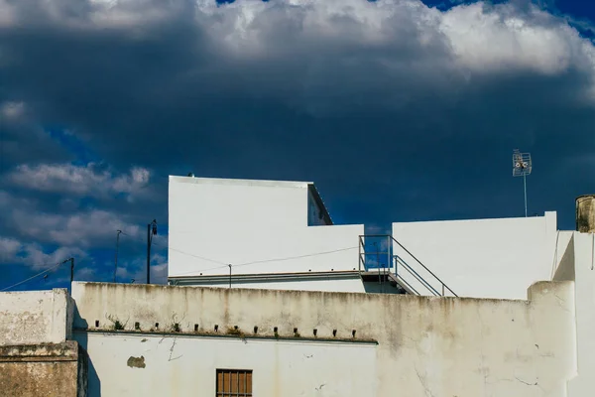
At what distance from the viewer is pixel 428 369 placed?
99.6ft

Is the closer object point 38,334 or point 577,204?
point 38,334

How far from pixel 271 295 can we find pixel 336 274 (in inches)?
289

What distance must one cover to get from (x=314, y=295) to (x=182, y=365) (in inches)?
167

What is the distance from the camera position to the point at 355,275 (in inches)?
1460

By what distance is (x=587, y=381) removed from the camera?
30344mm

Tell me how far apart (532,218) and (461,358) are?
23.0 feet

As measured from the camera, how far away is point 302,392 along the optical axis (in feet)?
98.1

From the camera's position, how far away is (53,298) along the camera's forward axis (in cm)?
2814

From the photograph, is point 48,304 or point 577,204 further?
point 577,204

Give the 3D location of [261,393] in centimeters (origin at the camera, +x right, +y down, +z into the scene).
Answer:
(-101, 543, 2966)

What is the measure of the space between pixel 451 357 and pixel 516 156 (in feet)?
32.6

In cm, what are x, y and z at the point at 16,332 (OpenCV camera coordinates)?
(-741, 354, 2806)

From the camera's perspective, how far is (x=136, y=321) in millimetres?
29594

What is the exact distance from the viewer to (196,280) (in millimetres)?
38250

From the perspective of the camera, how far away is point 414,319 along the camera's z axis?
100ft

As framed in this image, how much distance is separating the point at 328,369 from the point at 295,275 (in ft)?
25.8

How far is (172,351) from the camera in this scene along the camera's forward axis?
1160 inches

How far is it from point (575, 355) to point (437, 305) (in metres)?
4.19

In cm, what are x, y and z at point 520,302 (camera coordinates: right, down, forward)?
(647, 301, 3092)
